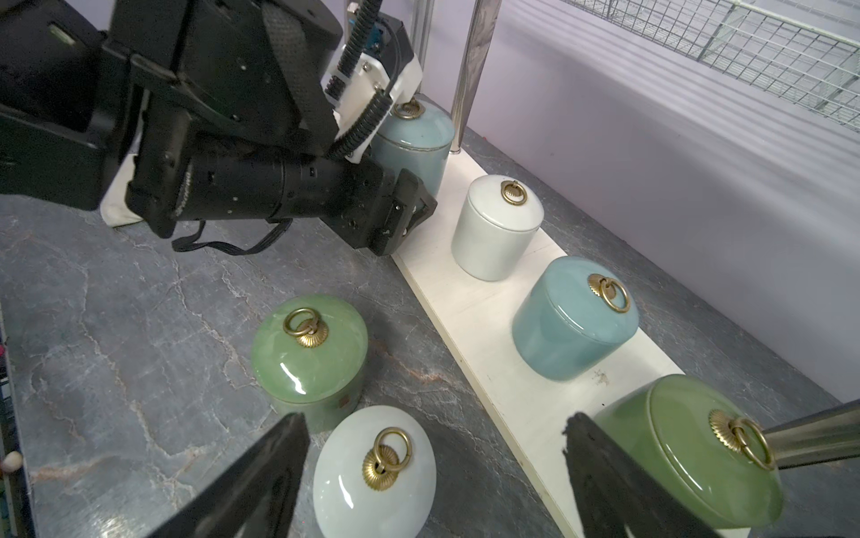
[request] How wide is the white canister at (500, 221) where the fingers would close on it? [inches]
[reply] 2.7in
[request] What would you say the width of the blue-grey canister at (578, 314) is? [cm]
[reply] 9.7cm
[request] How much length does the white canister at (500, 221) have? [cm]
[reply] 9.7cm
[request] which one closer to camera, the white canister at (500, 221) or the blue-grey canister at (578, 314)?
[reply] the blue-grey canister
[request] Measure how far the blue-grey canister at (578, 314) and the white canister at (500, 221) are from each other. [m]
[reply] 0.096m
